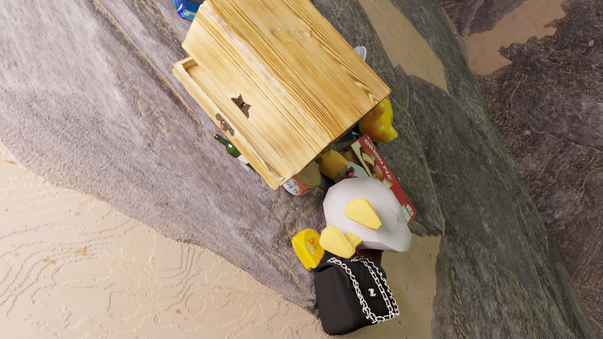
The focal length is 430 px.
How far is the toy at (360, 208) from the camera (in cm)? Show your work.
Opposite edges: (320, 235), (411, 235)
Real span ≈ 17.9 cm
Apparent span = 411 − 320 = 91 px
Depth = focal length × real span / apparent span = 430 × 17.9 / 91 = 84.6 cm
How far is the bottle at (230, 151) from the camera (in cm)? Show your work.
Opposite edges: (216, 133), (251, 168)
Real span ≈ 8.7 cm
Apparent span = √((251 − 216)² + (168 − 133)²) = 49 px
Depth = focal length × real span / apparent span = 430 × 8.7 / 49 = 76.3 cm
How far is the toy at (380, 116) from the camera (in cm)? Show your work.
Opposite edges: (387, 96), (387, 142)
Real span ≈ 12.7 cm
Apparent span = 142 − 96 = 46 px
Depth = focal length × real span / apparent span = 430 × 12.7 / 46 = 118.7 cm
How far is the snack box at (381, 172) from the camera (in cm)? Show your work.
Opposite edges: (350, 142), (416, 213)
Real span ≈ 23.2 cm
Apparent span = √((416 − 350)² + (213 − 142)²) = 97 px
Depth = focal length × real span / apparent span = 430 × 23.2 / 97 = 102.8 cm
